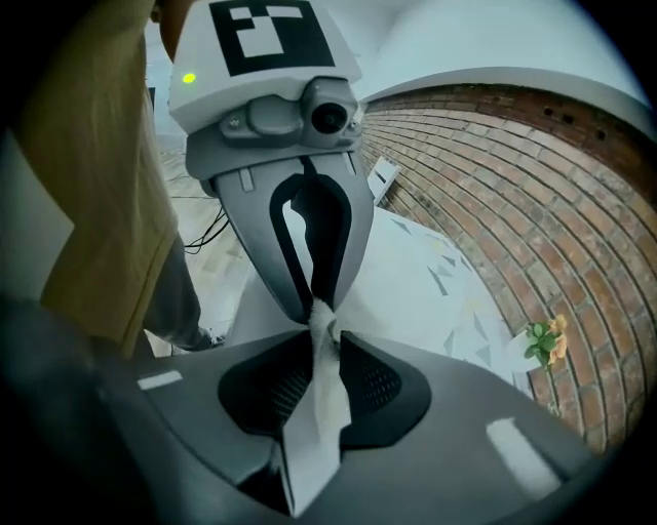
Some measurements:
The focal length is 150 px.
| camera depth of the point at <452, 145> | 510 mm |
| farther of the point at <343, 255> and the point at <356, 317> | the point at <356, 317> |
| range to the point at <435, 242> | 425 mm |
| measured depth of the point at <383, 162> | 995 mm |
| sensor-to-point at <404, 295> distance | 210 mm |
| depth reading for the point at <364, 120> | 1729 mm |
